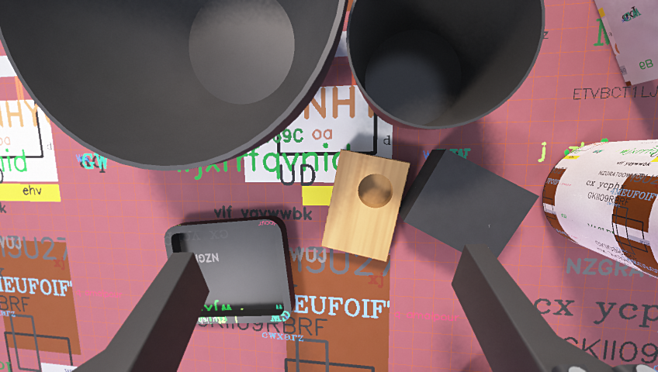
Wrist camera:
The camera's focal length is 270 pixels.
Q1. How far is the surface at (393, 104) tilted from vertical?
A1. 90°.

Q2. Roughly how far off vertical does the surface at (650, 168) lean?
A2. 0°.

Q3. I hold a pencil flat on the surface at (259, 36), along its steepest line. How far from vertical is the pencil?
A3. 90°.

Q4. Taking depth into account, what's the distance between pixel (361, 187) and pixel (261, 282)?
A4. 10.8 cm.

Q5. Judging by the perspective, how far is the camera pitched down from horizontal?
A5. 79°.

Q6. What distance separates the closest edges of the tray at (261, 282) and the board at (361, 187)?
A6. 2.8 cm.

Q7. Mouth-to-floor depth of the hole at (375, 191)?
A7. 1.4 cm.

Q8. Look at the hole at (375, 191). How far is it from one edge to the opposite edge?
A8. 2.3 cm.

